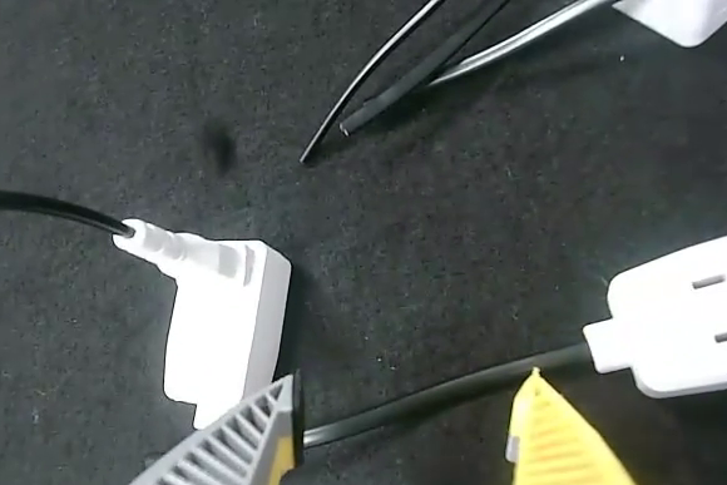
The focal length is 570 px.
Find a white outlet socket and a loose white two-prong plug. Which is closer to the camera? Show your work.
White outlet socket: pixel (679, 332), depth ≈ 12.0 cm
Loose white two-prong plug: pixel (221, 321), depth ≈ 16.1 cm
Comparison: 12.0 < 16.1
Answer: white outlet socket
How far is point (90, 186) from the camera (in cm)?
22.2
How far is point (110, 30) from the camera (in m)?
0.244
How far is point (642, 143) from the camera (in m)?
0.151
